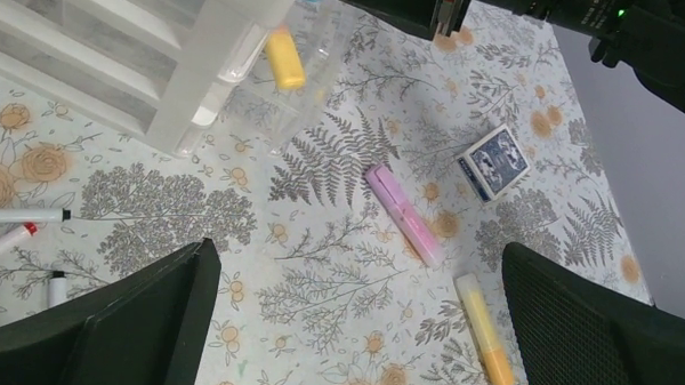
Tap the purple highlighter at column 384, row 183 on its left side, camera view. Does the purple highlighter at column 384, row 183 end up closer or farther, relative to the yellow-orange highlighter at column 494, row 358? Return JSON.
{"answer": "closer"}
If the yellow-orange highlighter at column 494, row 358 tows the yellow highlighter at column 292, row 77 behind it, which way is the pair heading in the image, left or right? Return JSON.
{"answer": "right"}
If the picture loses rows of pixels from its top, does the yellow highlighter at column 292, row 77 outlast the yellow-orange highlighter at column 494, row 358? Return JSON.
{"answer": "no"}
